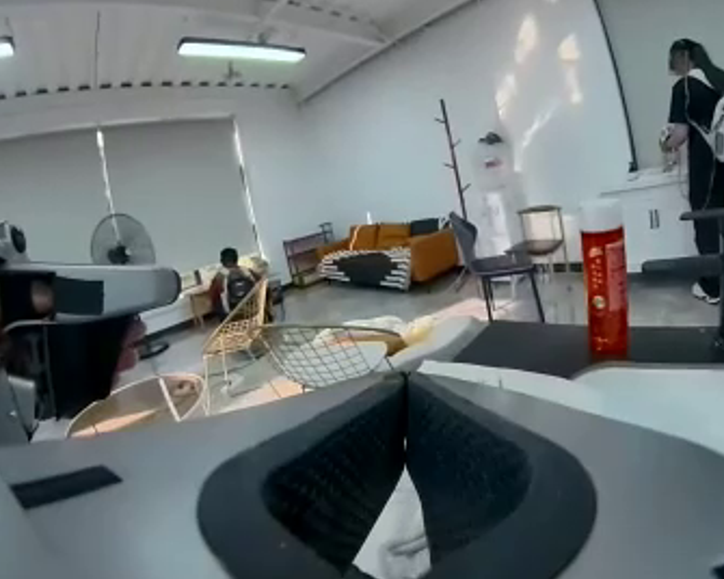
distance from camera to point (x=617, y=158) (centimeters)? 196.4 cm.
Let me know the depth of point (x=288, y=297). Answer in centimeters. 427.4 cm.
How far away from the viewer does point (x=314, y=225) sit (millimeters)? 4925 mm.
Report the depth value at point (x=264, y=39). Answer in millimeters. 2797 mm.
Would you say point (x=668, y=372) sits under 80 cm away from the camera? Yes.
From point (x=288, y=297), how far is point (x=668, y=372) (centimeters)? 417.8 cm.
